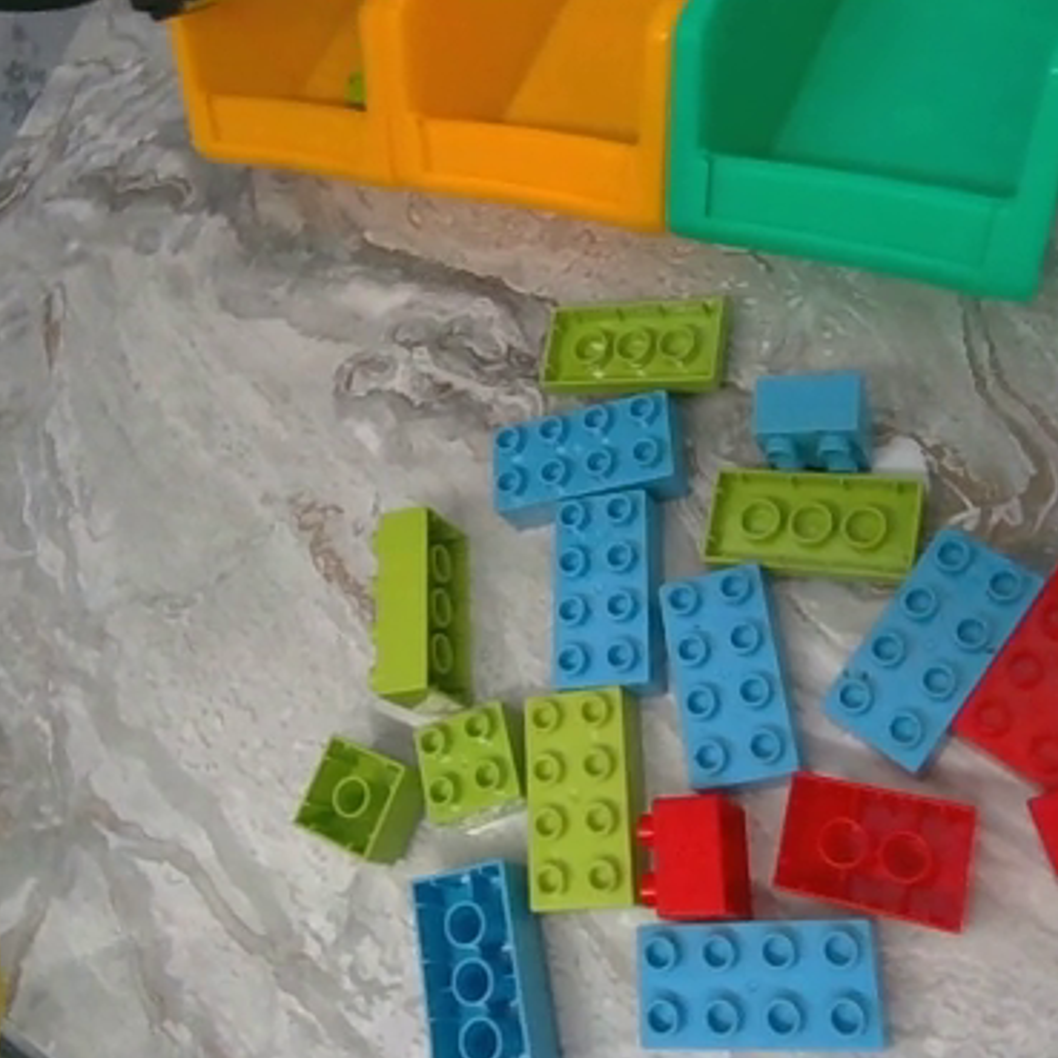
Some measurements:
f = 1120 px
Query: Would the NumPy slice img[:, :img.shape[1] // 2] include the blue brick near (918, 663)?
Result: no
Query: Should a planner that only sees the right half of the picture be able to grasp the red lego near (867, 850)?
Result: yes
Query: If you cut the picture in two and binned the half without the blue brick near (918, 663), which half, left or right, did you bin?
Result: left
